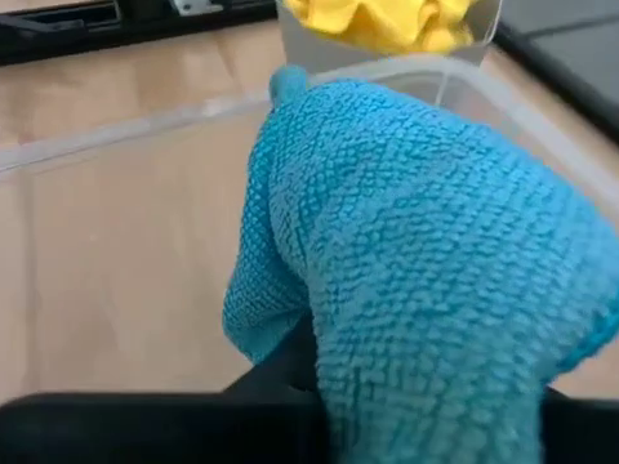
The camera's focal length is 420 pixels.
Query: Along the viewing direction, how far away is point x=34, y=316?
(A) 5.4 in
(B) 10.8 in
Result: (B)
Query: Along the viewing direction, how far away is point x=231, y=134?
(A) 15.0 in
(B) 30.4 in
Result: (A)
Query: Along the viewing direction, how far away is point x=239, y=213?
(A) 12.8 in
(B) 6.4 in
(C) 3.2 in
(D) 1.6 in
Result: (A)
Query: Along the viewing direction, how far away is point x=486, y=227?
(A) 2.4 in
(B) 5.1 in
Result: (A)
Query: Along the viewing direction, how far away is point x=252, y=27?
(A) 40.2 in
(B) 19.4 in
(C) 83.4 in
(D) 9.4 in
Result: (B)
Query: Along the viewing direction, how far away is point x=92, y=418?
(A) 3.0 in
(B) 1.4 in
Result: (B)
